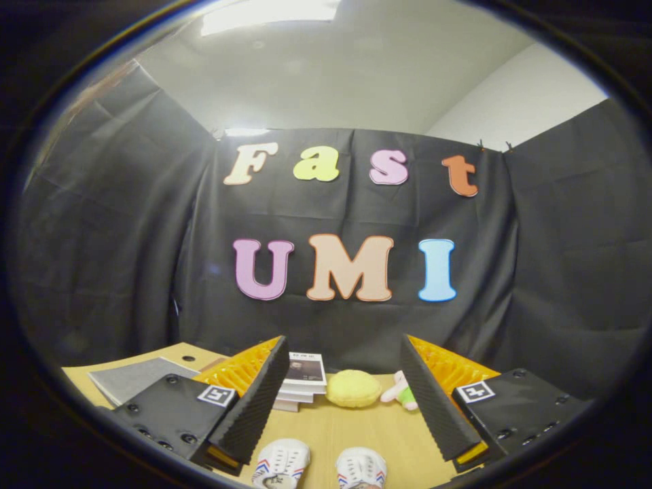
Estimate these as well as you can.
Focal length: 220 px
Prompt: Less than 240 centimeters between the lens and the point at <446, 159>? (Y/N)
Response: Y.

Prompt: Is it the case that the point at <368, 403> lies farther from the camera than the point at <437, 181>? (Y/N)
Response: N.

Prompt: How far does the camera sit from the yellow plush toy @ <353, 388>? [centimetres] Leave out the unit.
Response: 49.6

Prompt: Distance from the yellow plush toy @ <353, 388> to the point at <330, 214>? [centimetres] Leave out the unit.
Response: 85.9

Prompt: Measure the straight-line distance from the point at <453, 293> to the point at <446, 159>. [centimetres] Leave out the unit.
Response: 84.1

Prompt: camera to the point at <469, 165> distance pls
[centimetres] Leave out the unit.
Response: 101.6

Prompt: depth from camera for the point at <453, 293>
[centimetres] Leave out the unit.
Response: 87.3

